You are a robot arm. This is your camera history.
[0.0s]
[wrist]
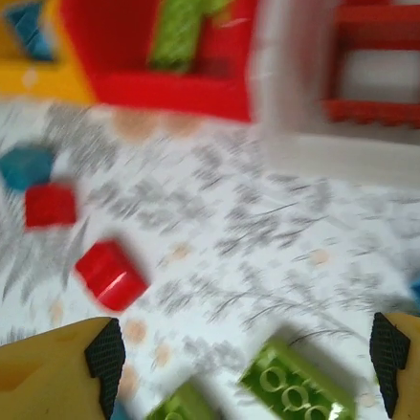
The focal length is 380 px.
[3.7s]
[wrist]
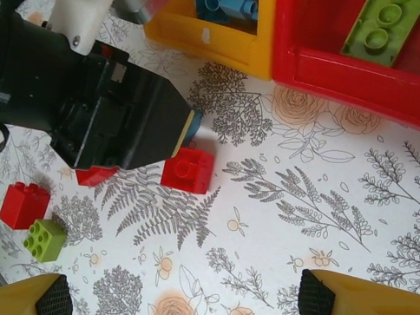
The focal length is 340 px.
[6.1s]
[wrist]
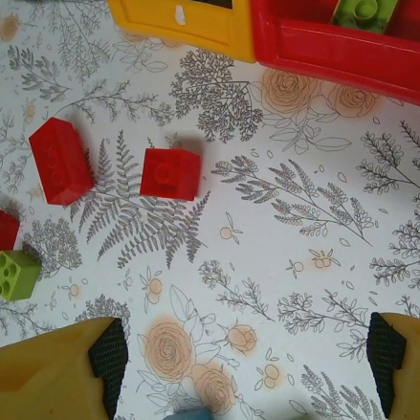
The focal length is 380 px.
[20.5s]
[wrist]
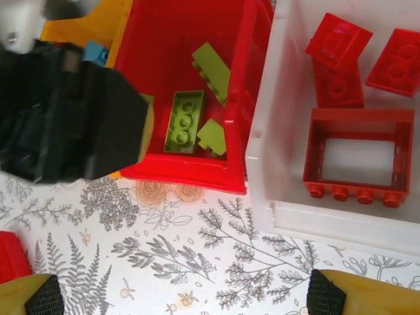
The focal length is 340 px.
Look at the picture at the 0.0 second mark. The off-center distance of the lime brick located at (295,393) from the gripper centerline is 3 centimetres right.
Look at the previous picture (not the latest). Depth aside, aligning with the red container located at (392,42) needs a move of 7 centimetres right and 6 centimetres up.
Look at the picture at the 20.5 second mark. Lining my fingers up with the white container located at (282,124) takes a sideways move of 7 centimetres right.
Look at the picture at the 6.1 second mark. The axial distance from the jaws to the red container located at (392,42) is 11 centimetres.
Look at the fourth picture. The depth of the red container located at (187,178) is 28 centimetres.
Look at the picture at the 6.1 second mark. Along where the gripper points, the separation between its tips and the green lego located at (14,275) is 18 centimetres.
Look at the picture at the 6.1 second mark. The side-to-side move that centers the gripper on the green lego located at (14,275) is 19 centimetres left.
